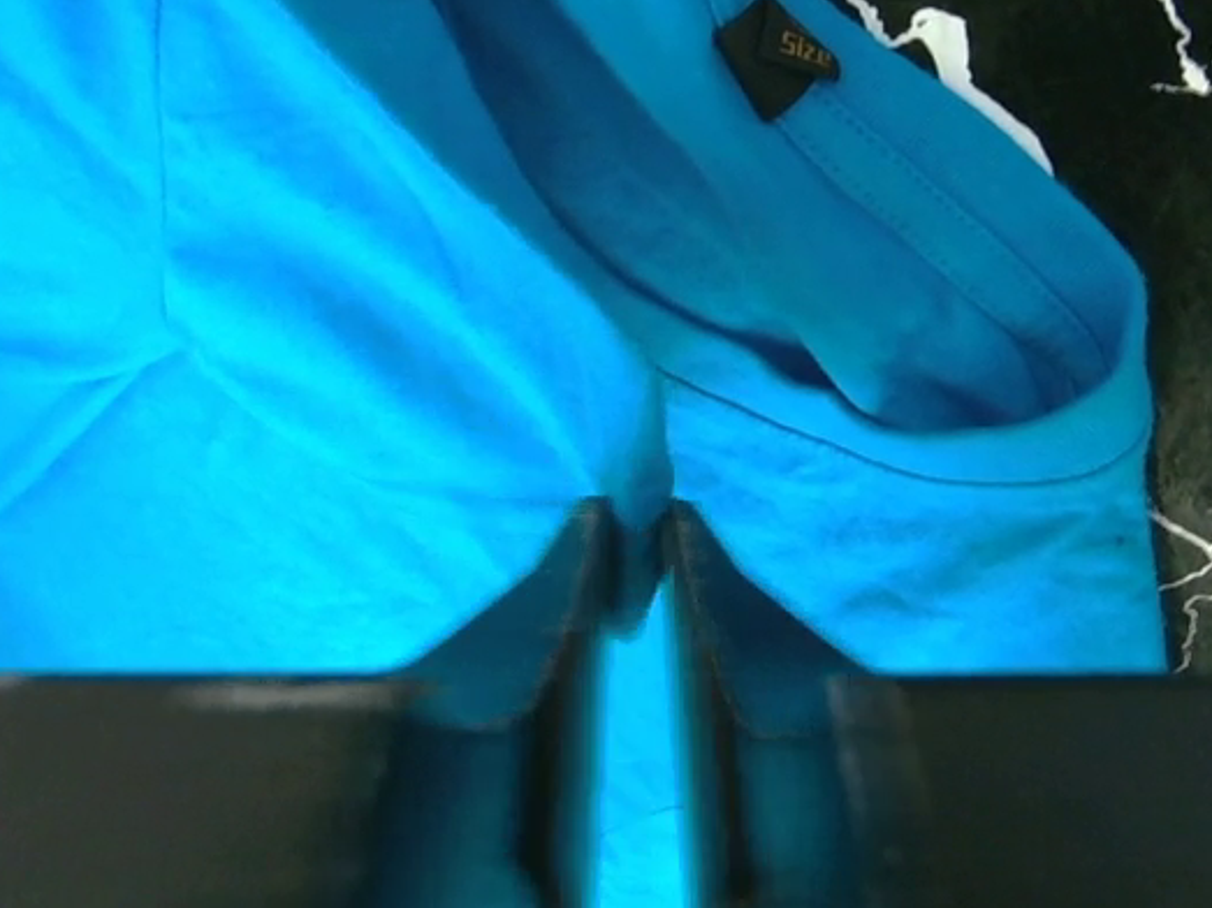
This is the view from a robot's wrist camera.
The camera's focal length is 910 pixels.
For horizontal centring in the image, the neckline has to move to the left.
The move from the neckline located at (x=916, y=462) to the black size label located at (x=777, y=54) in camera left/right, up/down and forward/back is 1.2 inches left, 2.7 inches up and 1.0 inches back.
